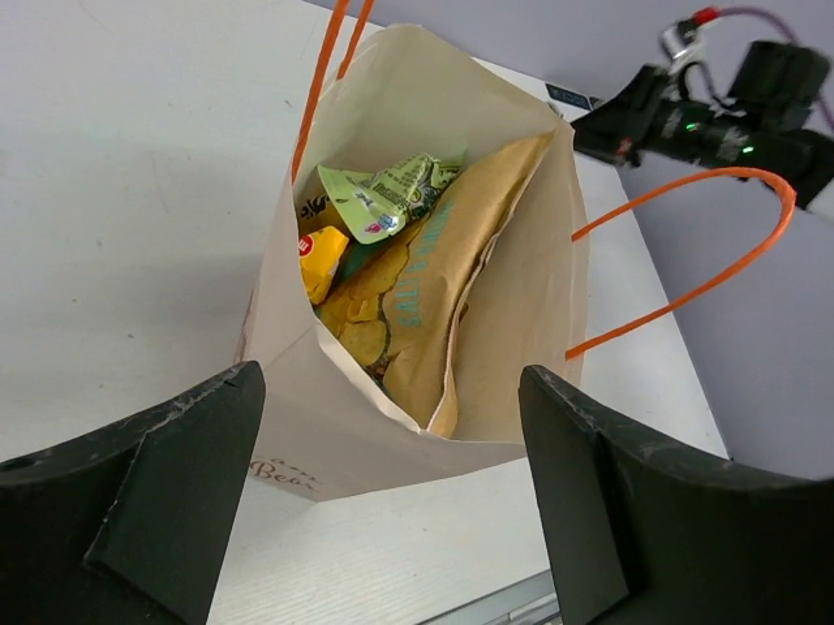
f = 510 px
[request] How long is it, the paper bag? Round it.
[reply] It measures roughly 25 cm.
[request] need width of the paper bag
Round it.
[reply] 15 cm or so.
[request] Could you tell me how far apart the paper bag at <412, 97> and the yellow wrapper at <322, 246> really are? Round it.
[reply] That's roughly 11 cm.
